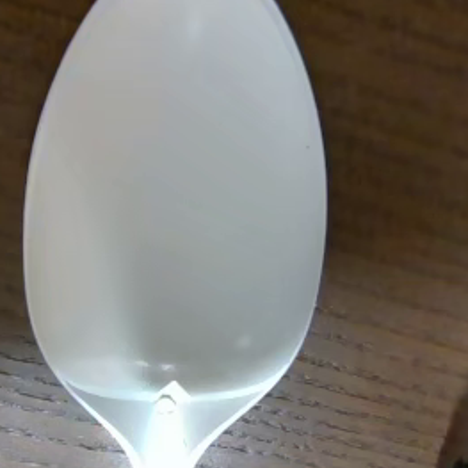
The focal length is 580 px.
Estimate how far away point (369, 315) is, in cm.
8.1
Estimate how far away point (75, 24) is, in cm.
6.2
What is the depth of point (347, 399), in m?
0.088
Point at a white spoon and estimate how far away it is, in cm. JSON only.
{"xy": [175, 207], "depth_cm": 6.9}
